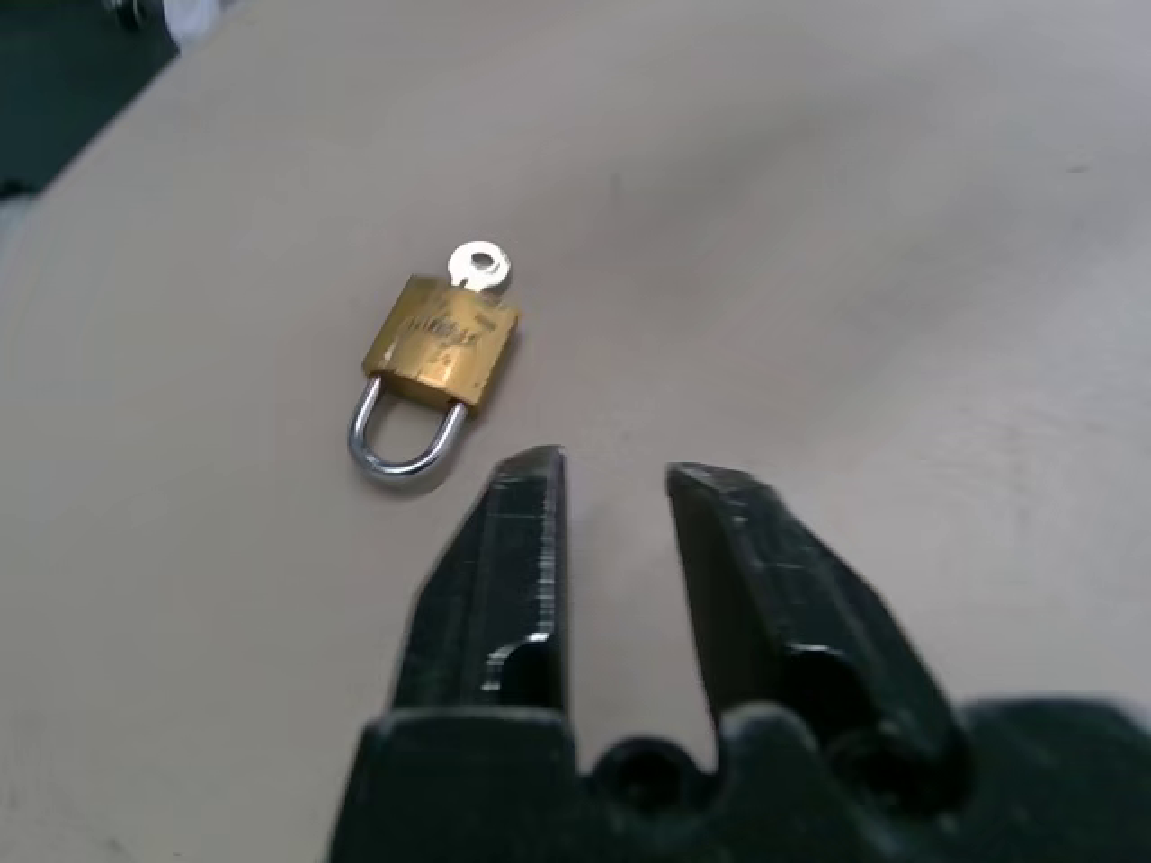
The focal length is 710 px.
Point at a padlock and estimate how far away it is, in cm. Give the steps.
Pixel: (437, 349)
Edge pixels: (377, 333), (490, 389)
Size in pixels = √((490 - 377)² + (389 - 333)²) = 126 px
True size ≈ 2.4 cm
Distance = focal length × true size / size in pixels = 710 × 2.4 / 126 = 13.5 cm
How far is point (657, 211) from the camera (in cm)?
15.5
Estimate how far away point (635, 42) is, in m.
0.177
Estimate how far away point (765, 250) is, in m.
0.151
